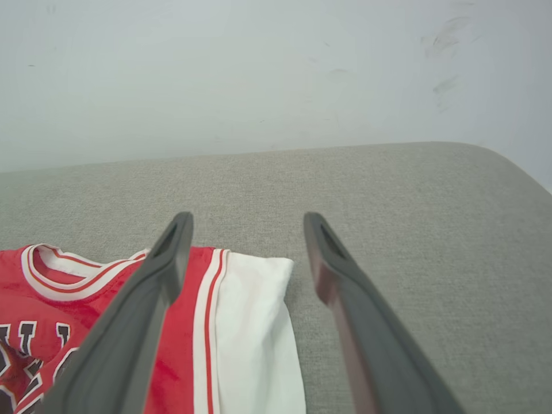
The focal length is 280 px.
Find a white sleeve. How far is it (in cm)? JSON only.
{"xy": [260, 380], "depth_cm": 18.6}
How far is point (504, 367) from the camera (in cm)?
18.4
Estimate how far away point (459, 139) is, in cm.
61.2
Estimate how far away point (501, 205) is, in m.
0.31
